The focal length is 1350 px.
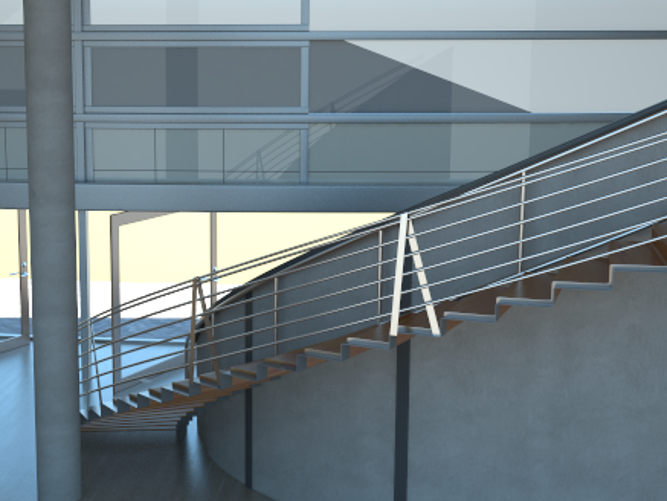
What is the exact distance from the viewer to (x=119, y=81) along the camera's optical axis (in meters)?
14.7

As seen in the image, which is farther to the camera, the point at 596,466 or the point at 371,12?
the point at 371,12

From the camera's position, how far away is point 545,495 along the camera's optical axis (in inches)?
396

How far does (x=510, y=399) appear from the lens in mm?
10023

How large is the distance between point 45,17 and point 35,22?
84 millimetres

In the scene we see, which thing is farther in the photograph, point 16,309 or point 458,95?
point 16,309

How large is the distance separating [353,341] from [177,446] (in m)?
4.25

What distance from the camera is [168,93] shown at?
14.7 m

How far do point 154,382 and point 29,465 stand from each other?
3.07 m

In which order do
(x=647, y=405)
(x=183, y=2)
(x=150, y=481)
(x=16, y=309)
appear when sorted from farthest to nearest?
(x=16, y=309) → (x=183, y=2) → (x=150, y=481) → (x=647, y=405)

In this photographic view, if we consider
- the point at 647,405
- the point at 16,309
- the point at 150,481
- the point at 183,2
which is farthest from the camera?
the point at 16,309

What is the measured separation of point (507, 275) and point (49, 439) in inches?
161

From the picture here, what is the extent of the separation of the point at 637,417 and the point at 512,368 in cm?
93

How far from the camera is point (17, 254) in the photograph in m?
16.6

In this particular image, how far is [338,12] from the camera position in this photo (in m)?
14.5

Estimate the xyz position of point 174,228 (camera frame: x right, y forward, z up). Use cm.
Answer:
(-184, 1558, 26)

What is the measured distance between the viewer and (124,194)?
14570 mm

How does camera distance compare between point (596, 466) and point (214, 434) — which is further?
point (214, 434)

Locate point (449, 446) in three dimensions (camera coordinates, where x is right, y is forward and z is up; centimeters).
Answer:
(87, 1026, -148)

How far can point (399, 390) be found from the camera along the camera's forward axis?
10.4 meters

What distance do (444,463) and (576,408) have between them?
1097 mm

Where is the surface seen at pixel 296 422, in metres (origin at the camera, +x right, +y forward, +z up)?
(-0.30, 11.12, -1.41)

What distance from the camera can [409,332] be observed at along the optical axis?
889cm
